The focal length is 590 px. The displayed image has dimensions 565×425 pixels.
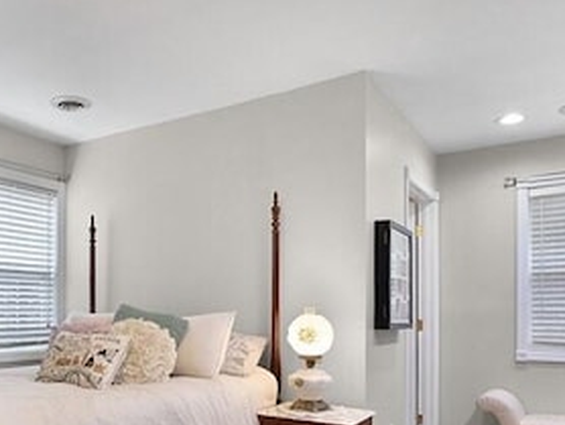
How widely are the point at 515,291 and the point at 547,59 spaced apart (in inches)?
80.5

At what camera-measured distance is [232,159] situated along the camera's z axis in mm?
3910

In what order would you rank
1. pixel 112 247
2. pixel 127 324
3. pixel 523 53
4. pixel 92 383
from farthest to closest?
pixel 112 247, pixel 523 53, pixel 127 324, pixel 92 383

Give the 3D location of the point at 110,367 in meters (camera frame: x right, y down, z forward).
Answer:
(-0.78, 0.70, 2.51)

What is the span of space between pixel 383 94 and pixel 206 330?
178 centimetres

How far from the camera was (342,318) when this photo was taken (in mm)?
3432

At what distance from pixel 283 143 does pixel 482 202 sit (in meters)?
2.17

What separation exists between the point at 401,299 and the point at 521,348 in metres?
1.56

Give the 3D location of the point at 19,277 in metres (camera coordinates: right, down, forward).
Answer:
(-1.93, 0.47, 4.00)

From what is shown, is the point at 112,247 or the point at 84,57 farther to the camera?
the point at 112,247

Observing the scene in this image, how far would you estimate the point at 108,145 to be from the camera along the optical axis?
14.4ft

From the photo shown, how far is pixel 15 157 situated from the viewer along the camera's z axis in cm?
404

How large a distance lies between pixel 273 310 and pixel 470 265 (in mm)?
2277

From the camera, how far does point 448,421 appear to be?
16.7ft

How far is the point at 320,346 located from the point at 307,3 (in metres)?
1.67

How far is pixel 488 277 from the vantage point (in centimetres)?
514

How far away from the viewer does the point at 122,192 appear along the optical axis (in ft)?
14.0

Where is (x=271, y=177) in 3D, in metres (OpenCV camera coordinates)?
(-0.10, -0.20, 3.75)

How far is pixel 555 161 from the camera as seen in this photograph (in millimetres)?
5072

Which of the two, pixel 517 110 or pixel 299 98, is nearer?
pixel 299 98

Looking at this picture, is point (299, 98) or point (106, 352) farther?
point (299, 98)

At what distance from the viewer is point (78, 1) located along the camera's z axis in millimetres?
2522

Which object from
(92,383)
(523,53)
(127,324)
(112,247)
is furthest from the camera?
(112,247)
